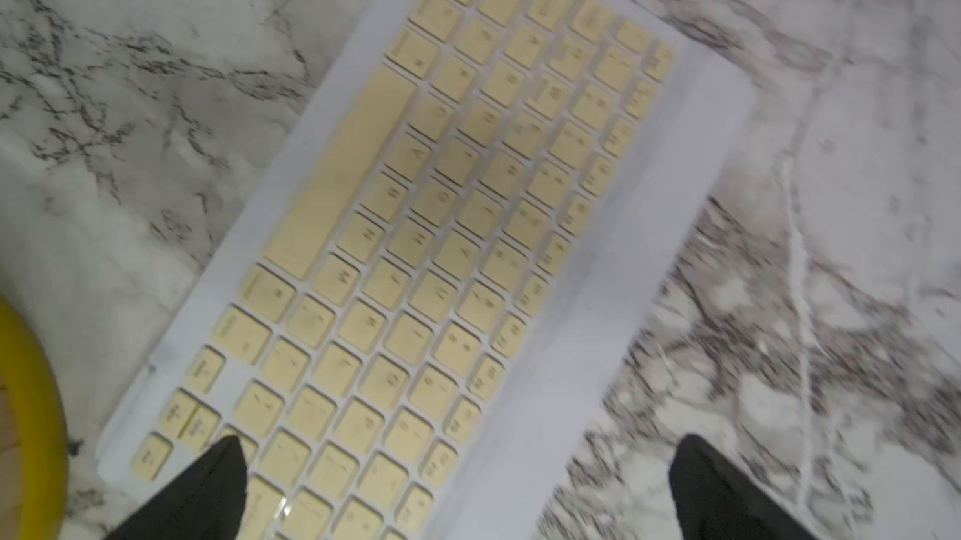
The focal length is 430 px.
For the fingertips to be even with the pale yellow keypad near (241, 335), the arm must advance 0.062 m.
The side of the gripper that the pale yellow keypad near (241, 335) is on is the left.
